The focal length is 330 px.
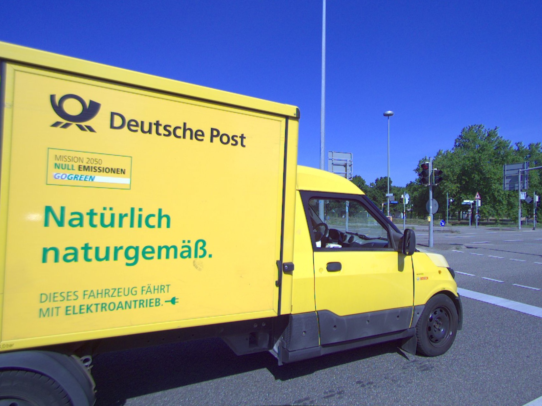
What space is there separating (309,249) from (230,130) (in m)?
2.23

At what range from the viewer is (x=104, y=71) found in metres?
1.91

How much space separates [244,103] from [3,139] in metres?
1.31

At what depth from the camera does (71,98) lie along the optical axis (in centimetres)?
185

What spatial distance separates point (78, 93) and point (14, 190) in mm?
585

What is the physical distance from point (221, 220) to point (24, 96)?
1.21 metres

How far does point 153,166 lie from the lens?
238cm

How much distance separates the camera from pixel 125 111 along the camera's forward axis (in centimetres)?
199

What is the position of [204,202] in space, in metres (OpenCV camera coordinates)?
(-0.43, 0.00, 2.19)

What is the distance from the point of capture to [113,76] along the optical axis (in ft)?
6.30

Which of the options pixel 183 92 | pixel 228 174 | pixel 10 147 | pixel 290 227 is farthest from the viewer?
pixel 290 227

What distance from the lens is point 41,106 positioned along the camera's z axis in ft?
6.01

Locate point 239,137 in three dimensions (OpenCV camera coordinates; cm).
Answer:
(-21, -43, 228)

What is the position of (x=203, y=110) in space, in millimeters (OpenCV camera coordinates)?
(-436, -574, 2189)

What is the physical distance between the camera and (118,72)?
1.95 meters

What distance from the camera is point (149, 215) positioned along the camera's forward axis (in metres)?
2.04

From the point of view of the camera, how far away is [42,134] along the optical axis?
181 cm

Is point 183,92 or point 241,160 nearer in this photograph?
point 183,92

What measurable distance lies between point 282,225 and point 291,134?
2.12 ft

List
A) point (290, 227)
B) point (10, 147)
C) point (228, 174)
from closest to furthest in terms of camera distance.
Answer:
point (10, 147), point (228, 174), point (290, 227)

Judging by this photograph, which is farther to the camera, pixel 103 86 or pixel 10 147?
pixel 103 86

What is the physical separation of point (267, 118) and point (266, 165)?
321mm

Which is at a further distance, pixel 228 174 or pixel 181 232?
pixel 228 174
